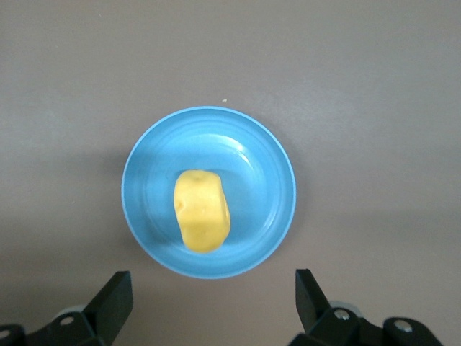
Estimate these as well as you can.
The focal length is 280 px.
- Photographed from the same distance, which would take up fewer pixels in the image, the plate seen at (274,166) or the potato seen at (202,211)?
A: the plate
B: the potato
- B
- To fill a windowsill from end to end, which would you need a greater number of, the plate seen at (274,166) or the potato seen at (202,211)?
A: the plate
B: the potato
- B
